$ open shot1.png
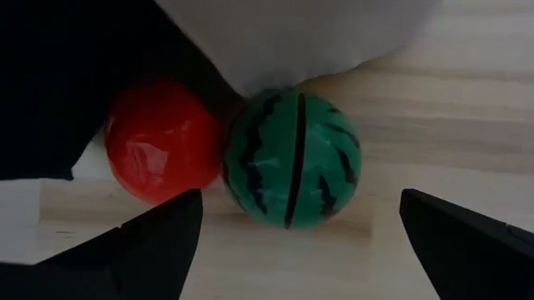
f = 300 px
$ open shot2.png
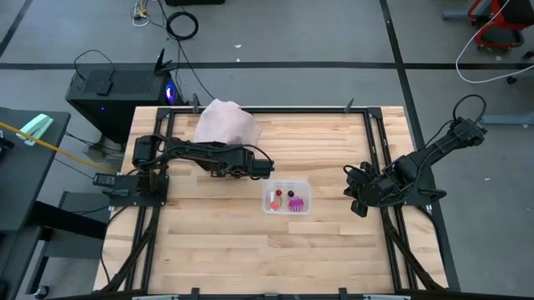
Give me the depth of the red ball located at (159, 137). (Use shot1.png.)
approx. 0.116m
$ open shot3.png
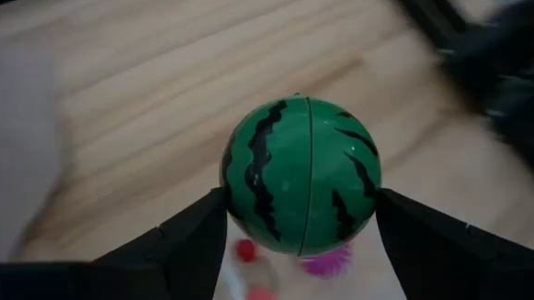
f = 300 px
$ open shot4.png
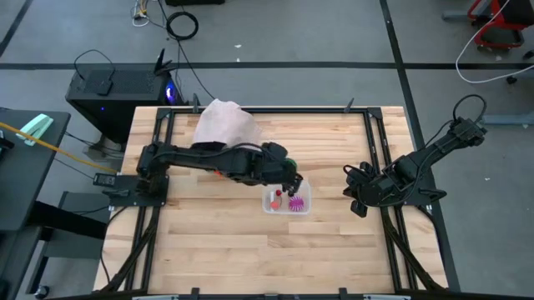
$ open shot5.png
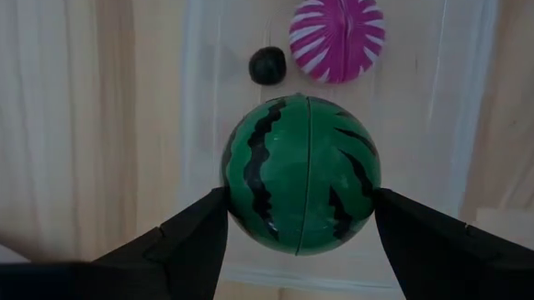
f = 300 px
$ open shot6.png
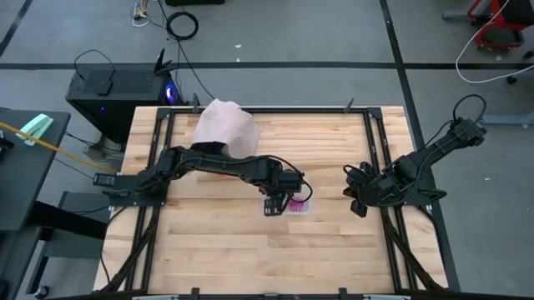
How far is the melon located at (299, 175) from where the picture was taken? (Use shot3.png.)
approx. 0.089m
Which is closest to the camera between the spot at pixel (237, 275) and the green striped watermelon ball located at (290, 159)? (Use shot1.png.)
the green striped watermelon ball located at (290, 159)
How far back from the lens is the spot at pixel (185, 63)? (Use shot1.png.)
approx. 0.169m
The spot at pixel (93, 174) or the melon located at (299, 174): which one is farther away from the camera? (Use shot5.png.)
the spot at pixel (93, 174)
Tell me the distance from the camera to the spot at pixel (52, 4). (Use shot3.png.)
approx. 0.342m
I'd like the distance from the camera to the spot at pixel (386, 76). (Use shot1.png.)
approx. 0.156m
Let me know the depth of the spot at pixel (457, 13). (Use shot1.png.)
approx. 0.152m
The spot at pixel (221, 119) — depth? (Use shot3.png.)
approx. 0.344m
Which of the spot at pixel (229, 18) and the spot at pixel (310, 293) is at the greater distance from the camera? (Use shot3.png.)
the spot at pixel (229, 18)
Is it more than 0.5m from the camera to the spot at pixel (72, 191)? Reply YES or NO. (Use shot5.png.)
NO
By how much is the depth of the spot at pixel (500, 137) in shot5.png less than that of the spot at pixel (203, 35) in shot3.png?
0.173m
